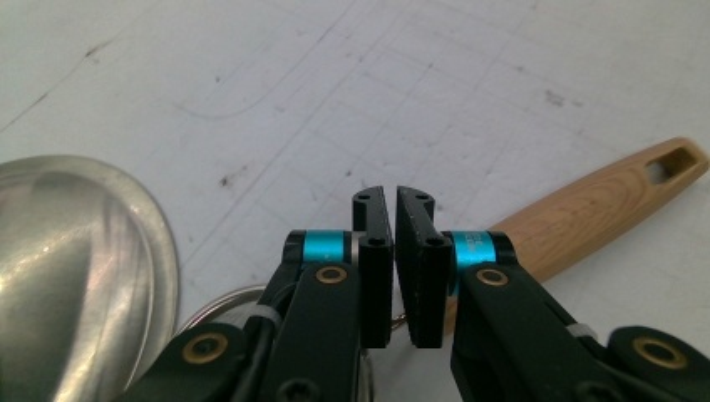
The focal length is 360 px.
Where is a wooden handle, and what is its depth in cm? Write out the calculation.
Location: (586, 215)
Opposite edges: (590, 175), (622, 233)
Apparent span = √((622 − 590)² + (233 − 175)²) = 66 px
Physical span ≈ 2.2 cm
Depth = focal length × physical span / apparent span = 360 × 2.2 / 66 = 12.0 cm
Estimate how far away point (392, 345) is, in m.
0.120
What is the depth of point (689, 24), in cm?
16.9
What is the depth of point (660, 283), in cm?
12.2
